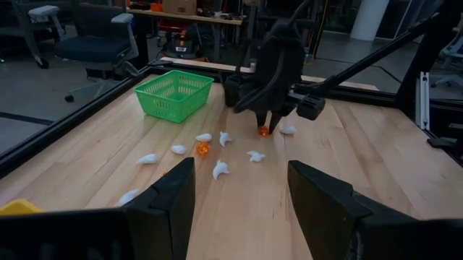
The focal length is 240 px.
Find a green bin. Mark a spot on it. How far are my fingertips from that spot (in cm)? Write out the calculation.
Where the fingertips would meet: pixel (254, 173), depth ~ 11.0 cm
Green bin: pixel (176, 103), depth ~ 44.1 cm
Forward = object depth - fingertip depth = 44.1 - 11.0 = 33.1 cm
Right of the fingertips ~ -11.7 cm
Down from the fingertips ~ -7.3 cm
Straight-line distance = sqrt(forward**2 + right**2 + down**2) = sqrt(33.1**2 + (-11.7)**2 + (-7.3)**2) = 35.9 cm
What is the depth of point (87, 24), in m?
2.086
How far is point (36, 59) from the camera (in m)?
2.802
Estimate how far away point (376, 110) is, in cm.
62.3
